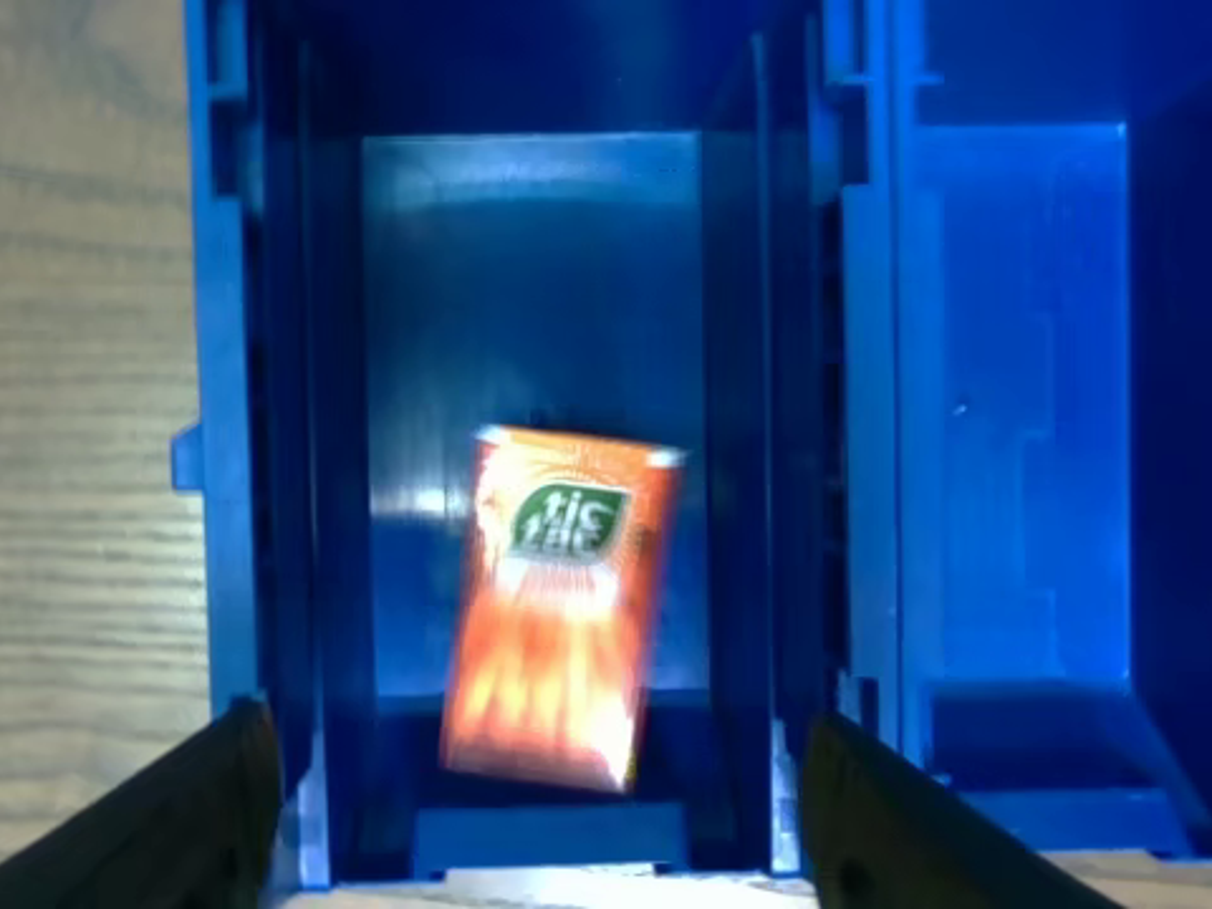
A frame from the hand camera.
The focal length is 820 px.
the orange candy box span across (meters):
0.04
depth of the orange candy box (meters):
0.16
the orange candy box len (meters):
0.07
